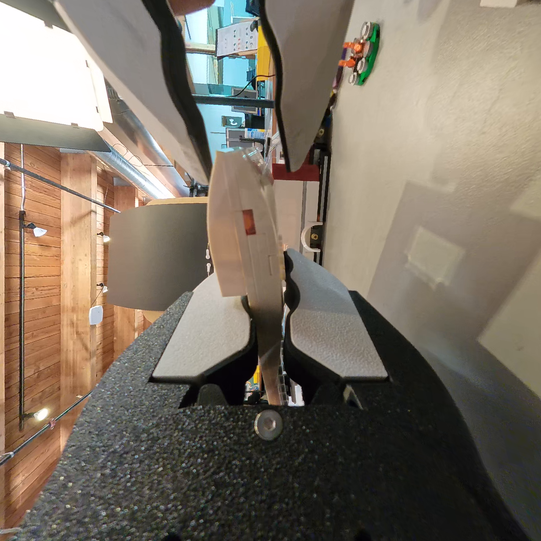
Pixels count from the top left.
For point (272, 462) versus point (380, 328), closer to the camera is point (272, 462).
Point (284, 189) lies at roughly 230mm from the camera.
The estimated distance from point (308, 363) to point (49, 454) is 4600mm.
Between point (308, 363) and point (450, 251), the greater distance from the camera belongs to point (450, 251).
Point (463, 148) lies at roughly 88mm from the camera.
